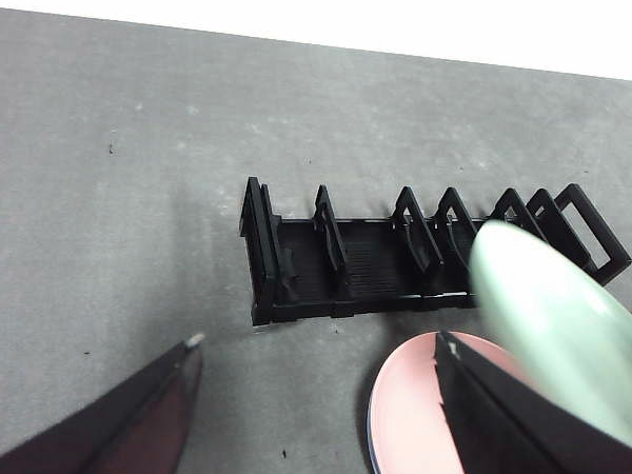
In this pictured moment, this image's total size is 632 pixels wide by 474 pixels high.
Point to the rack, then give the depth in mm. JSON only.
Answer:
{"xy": [396, 254], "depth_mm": 528}

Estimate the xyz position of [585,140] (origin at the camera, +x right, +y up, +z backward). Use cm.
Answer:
(44.4, 15.9, -78.9)

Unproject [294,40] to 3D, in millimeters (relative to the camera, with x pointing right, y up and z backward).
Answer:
(-35, 320, -778)

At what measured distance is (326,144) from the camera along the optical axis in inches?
25.04

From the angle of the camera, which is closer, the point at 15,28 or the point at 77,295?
the point at 77,295

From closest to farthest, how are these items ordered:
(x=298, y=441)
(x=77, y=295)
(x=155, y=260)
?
(x=298, y=441) → (x=77, y=295) → (x=155, y=260)

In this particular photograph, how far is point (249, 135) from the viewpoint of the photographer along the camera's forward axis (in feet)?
2.01

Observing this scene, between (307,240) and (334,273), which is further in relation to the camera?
(307,240)

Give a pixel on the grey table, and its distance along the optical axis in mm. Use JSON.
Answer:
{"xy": [112, 190], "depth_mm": 508}

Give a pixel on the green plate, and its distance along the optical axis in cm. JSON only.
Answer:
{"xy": [565, 329], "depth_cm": 33.2}

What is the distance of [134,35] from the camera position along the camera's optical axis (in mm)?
690

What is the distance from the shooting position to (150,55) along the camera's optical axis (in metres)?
0.67

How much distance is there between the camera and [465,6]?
0.78 metres

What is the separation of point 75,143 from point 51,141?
2.4cm

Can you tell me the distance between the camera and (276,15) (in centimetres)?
73.7

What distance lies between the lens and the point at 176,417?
0.10m

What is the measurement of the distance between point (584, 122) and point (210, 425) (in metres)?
0.79

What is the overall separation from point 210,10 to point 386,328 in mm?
540

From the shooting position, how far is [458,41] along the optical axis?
0.83 meters

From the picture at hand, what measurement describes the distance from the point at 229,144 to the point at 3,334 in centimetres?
31.5
